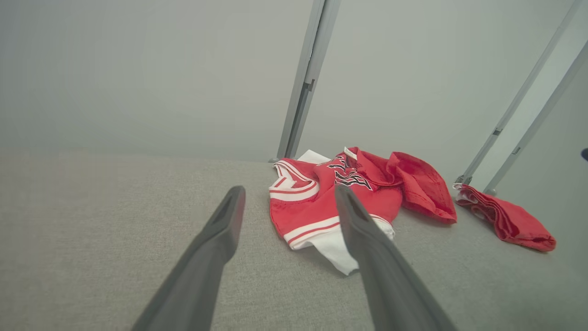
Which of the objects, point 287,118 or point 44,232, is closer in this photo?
point 44,232

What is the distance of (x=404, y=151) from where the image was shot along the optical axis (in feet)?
3.047

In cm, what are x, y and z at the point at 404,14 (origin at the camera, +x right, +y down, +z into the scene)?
(32.0, -47.0, 63.4)

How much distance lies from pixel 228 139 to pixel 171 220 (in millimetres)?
452

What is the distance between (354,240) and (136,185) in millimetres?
293

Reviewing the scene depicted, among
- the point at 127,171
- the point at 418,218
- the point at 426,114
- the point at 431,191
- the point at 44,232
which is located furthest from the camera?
the point at 426,114

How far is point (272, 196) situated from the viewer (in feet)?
0.948

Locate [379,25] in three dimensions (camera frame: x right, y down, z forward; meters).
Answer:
(0.244, -0.433, 0.631)

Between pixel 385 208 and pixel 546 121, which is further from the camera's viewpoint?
pixel 546 121

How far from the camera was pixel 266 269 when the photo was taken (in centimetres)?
21.3

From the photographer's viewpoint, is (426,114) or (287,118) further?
(426,114)

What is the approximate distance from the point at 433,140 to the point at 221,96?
868mm

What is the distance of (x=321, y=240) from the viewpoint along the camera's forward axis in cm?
22.5

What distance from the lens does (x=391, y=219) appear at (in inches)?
12.70

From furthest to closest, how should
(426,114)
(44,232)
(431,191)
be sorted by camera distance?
1. (426,114)
2. (431,191)
3. (44,232)

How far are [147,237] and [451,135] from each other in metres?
1.147

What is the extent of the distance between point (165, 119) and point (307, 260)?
534mm

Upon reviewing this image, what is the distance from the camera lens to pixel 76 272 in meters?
0.169

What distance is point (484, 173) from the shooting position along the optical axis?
1117 millimetres

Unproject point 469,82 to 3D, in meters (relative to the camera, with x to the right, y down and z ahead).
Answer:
(0.672, -0.363, 0.842)

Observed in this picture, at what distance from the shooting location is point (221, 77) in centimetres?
56.5

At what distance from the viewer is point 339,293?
21.1 cm

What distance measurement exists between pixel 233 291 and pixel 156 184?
0.183 metres
